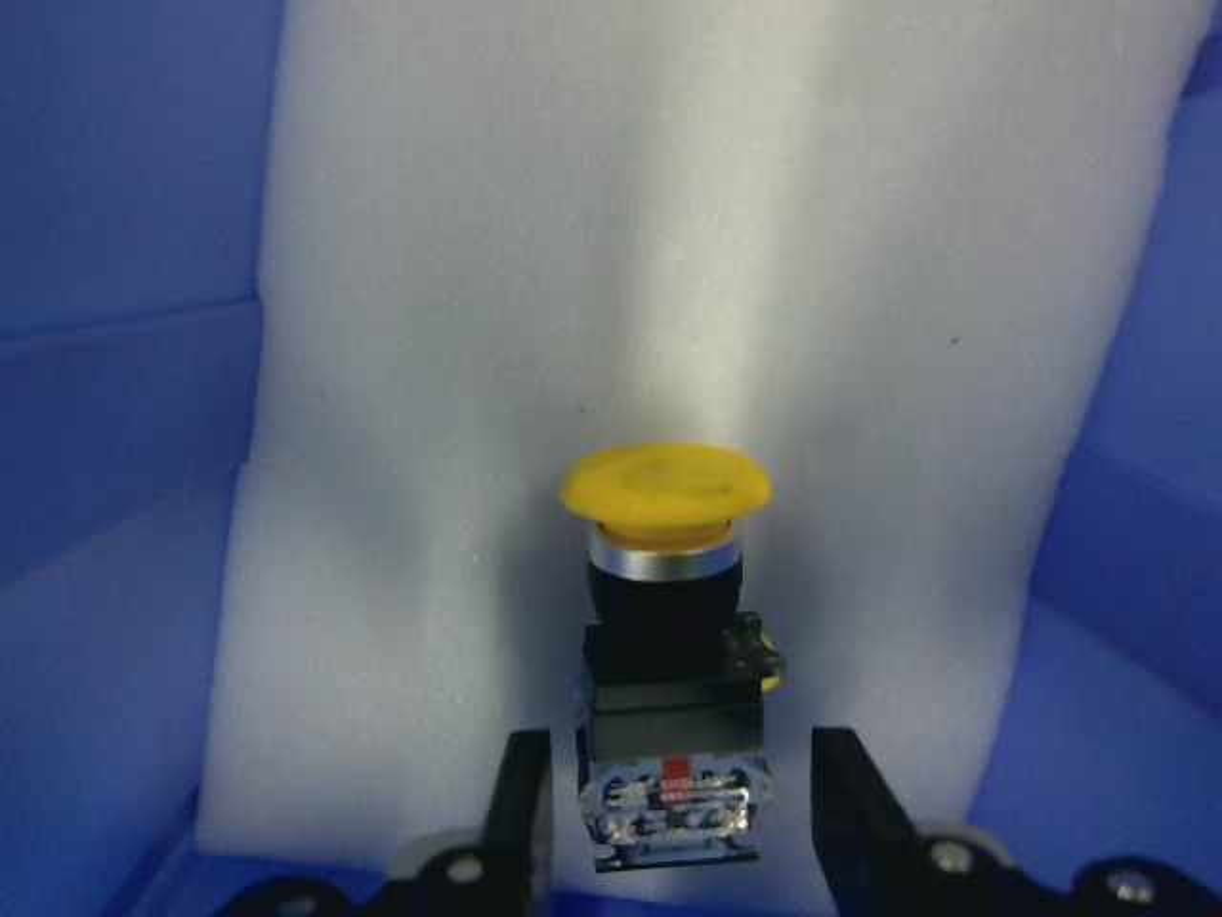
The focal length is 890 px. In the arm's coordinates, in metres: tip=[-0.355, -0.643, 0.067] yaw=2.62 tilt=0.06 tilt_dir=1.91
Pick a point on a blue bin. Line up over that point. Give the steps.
Blue bin: pixel (134, 104)
Going straight down, the gripper lands at: (676, 763)
Gap right in the picture ~ -0.076 m
Gap up in the picture ~ 0.113 m
Picture right, in the arm's axes = (cos(yaw), sin(yaw)) = (cos(2.62), sin(2.62)) = (-0.867, 0.498)
Picture up, in the arm's axes = (-sin(yaw), cos(yaw)) = (-0.498, -0.867)
Move = gap right * picture right + gap up * picture up = -0.076 * (-0.867, 0.498) + 0.113 * (-0.498, -0.867) = (0.010, -0.136) m
Goal = tip + move = (-0.355, -0.643) + (0.010, -0.136) = (-0.345, -0.779) m
Distance to move = sqrt(0.010**2 + (-0.136)**2) = 0.136 m
Lined up to begin with (within 0.02 m)? 0.136 >= 0.02, so no
